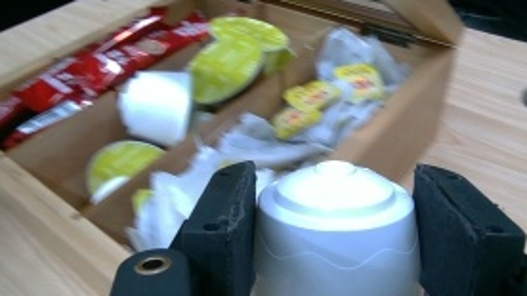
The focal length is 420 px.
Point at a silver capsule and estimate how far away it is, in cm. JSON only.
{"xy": [337, 241], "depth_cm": 7.7}
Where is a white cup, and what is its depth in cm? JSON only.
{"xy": [155, 107], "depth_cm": 22.7}
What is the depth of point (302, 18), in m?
0.303
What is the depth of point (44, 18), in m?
0.496
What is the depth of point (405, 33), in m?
0.265
